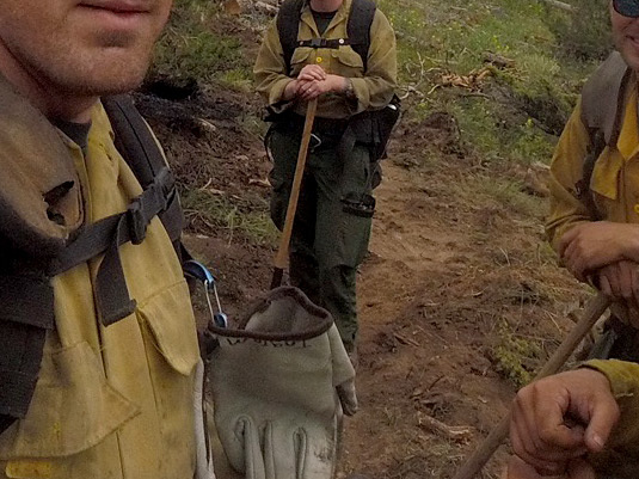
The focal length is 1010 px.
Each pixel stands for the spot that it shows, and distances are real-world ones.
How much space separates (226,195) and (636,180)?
244 inches

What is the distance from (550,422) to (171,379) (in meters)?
0.95

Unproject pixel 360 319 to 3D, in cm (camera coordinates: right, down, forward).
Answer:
(34, 63, 825)

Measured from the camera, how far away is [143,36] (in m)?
1.63

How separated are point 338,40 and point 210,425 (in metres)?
5.12

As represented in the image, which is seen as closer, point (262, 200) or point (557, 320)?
point (557, 320)

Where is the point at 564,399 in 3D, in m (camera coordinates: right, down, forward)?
(0.57, 0.37, 2.35)

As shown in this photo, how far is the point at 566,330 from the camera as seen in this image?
829 centimetres

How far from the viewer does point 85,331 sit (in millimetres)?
1560

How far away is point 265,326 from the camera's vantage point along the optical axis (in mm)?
2144

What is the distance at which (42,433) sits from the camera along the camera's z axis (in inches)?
58.3

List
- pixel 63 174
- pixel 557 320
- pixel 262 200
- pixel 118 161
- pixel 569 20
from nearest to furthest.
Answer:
pixel 63 174
pixel 118 161
pixel 557 320
pixel 262 200
pixel 569 20

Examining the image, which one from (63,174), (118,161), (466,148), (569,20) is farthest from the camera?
(569,20)

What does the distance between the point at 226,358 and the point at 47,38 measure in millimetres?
757

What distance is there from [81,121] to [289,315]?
61 cm

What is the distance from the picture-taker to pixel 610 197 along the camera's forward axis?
13.8 ft

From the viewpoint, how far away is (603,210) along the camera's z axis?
4.29 m

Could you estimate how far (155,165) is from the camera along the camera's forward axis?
2.00m

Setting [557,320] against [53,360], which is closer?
[53,360]

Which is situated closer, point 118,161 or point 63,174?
point 63,174

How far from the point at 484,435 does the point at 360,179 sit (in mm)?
1846

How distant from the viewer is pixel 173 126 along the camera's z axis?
10644mm

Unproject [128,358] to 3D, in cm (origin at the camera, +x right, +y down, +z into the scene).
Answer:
(-29, 18, 164)
